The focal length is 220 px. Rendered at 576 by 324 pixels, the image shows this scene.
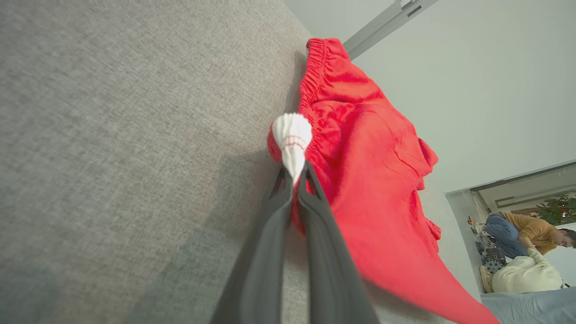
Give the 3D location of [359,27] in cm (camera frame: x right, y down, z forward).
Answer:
(18.6, -32.8, 55.3)

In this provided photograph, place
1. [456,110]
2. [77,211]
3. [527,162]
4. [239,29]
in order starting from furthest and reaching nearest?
1. [527,162]
2. [456,110]
3. [239,29]
4. [77,211]

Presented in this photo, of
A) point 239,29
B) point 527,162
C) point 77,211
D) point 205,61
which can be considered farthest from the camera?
point 527,162

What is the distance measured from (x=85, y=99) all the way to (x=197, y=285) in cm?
8.9

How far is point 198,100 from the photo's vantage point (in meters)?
0.120

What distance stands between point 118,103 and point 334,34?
0.601 metres

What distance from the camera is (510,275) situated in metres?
1.556

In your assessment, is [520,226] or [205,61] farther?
[520,226]

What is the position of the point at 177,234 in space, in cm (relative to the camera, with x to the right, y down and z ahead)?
(-4.6, 3.4, 9.3)

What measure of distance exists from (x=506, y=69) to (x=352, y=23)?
463 mm

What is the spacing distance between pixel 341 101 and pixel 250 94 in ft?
0.308

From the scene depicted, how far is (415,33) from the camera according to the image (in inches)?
21.84

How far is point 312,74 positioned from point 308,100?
0.029 m

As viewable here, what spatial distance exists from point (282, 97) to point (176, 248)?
0.418ft

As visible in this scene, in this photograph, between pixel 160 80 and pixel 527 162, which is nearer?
pixel 160 80

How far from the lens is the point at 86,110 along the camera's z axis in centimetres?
8.4

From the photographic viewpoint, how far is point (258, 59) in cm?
17.1

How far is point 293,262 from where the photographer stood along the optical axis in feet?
0.424

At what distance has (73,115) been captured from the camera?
81 millimetres

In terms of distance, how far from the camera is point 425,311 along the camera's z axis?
0.713ft

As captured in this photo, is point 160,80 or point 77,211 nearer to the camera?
point 77,211

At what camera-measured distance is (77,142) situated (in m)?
0.079

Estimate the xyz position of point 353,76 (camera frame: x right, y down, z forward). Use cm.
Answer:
(6.5, -7.8, 21.5)
